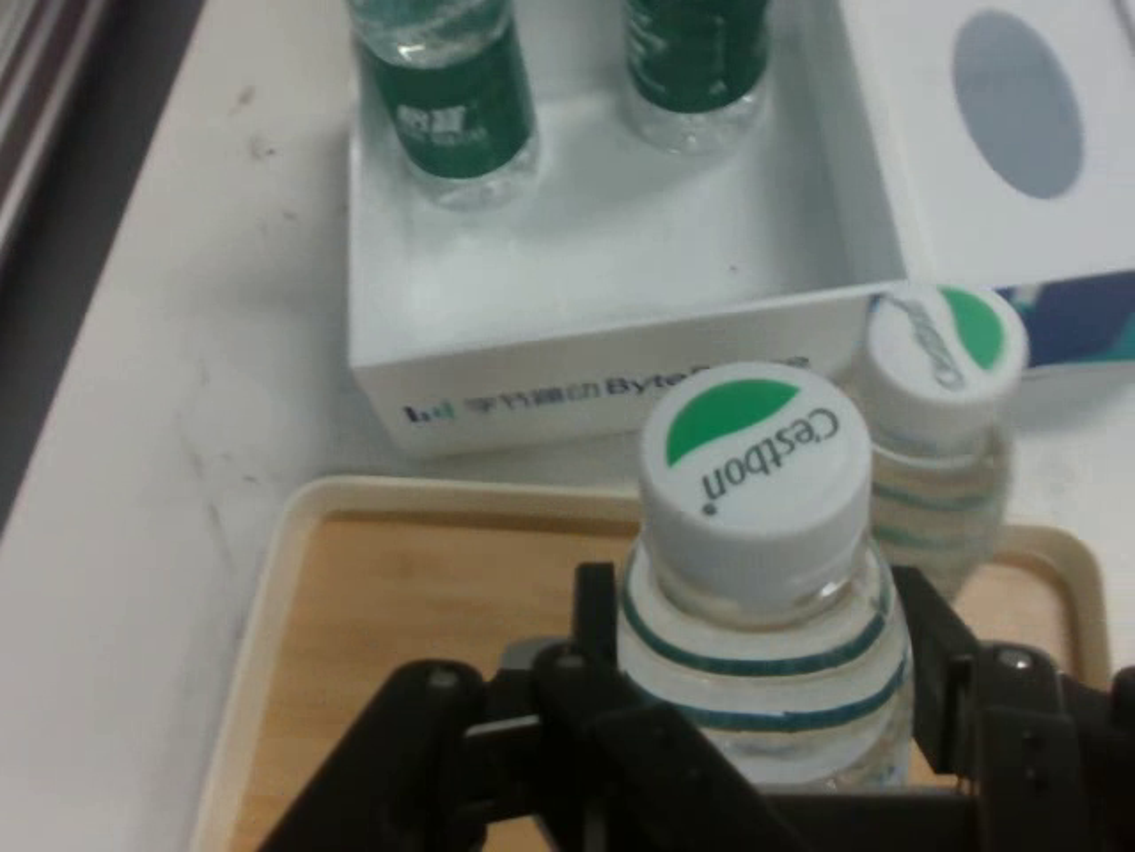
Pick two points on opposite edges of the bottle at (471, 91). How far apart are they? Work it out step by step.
Physical size ≈ 5.6 cm
Opposite edges: (389, 110), (526, 80)
Size in pixels = √((526 − 389)² + (110 − 80)²) = 140 px
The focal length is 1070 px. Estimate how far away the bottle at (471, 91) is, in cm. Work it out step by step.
Distance = focal length × physical size / size in pixels = 1070 × 5.6 / 140 = 42.8 cm
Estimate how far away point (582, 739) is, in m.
0.116
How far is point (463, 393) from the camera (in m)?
0.390
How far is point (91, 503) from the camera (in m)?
0.454
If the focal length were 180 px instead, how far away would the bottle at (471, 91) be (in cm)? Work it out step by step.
Distance = focal length × physical size / size in pixels = 180 × 5.6 / 140 = 7.2 cm
